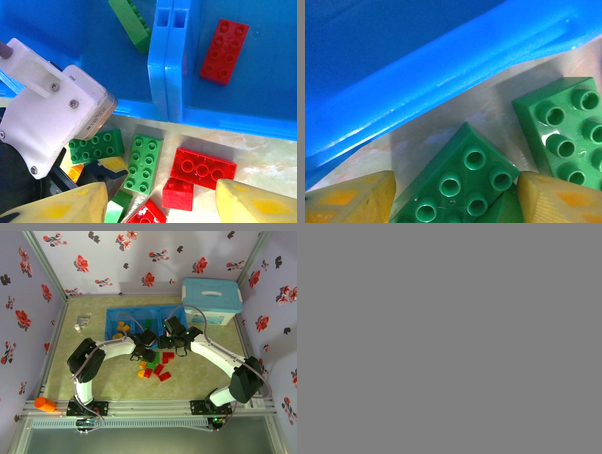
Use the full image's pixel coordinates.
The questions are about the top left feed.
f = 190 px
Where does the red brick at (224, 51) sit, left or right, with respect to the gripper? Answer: right
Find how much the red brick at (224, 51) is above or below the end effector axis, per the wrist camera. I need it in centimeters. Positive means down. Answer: -4.9
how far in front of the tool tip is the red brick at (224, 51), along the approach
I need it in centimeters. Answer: 14.0
